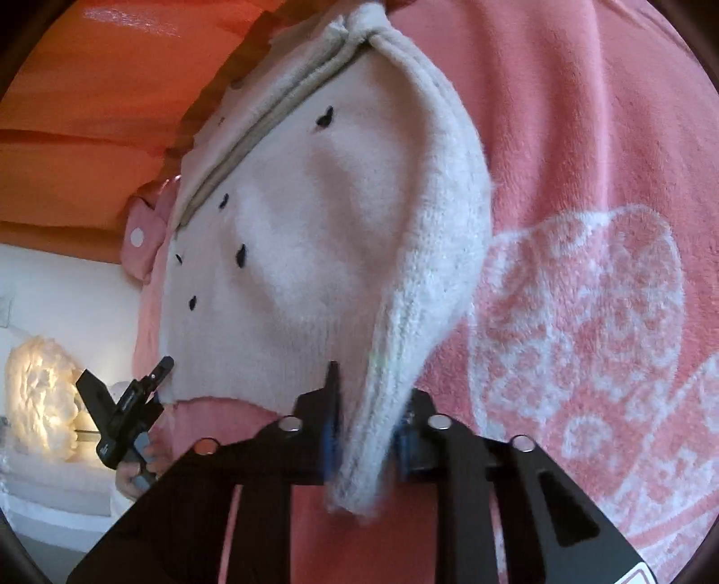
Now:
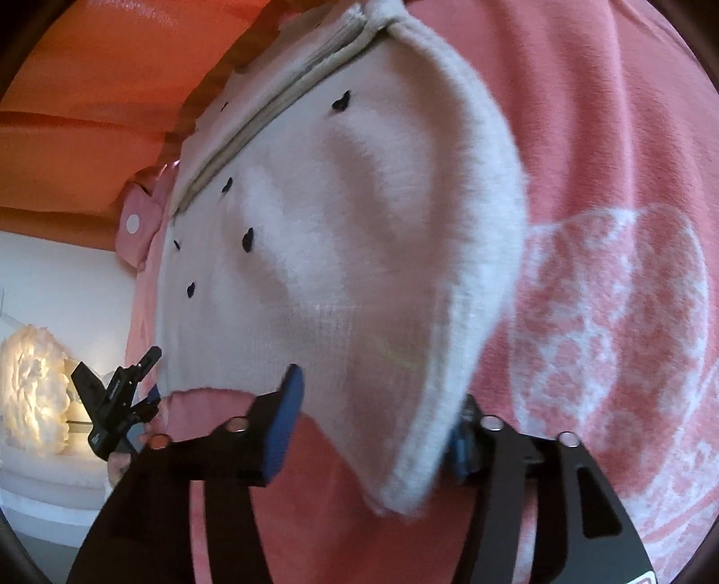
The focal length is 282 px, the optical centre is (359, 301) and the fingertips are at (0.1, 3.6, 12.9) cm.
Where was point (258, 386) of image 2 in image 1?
[254, 394]
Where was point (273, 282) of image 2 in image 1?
[262, 295]
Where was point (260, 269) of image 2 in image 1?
[251, 283]
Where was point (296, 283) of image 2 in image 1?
[282, 296]
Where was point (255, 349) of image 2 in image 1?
[250, 359]
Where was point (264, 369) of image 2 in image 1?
[259, 379]
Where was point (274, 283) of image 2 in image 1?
[263, 296]
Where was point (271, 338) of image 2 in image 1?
[262, 349]
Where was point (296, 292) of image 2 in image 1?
[283, 304]
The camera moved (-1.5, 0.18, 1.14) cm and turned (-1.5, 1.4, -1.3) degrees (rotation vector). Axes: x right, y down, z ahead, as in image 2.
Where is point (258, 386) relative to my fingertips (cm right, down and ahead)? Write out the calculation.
Match in image 1: (254, 394)
Lens distortion: too large to triangulate
Depth by eye: about 17.6 cm
Right of the camera: about -6.8 cm
Down from the camera: about 5.7 cm
From the fingertips = (right, down, depth) - fingertips = (-6.8, 5.7, 17.6) - (0.1, 3.6, 12.9) = (-6.9, 2.1, 4.7) cm
Is that point where the fingertips would close? no
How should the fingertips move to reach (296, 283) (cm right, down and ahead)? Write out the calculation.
Match in image 1: (282, 296)
Lens distortion: small
Corrected for the turn = (282, 296) rotated by (1.5, -1.4, 1.3) degrees = (275, 287)
Parallax in x = 275 - 296 = -21 px
Pixels from centre = 275 - 359 = -84 px
Depth = (focal length * move right - pixels from centre * move ahead) / parallax = (282 * (-1.5) - (-84) * 1.14) / (-21) = (-423 - (-95.76)) / (-21) = -327.24 / (-21) = 15.6 cm
Right of the camera = (x - centre x) * depth / focal length = (296 - 359) * 15.6 / 282 = -3.5 cm
Down from the camera = (y - centre y) * depth / focal length = (283 - 301) * 15.6 / 282 = -1.0 cm
From the fingertips = (right, down, depth) - fingertips = (-3.5, -1.0, 15.6) - (0.1, 3.6, 12.9) = (-3.6, -4.6, 2.7) cm
Is that point where the fingertips would close? no
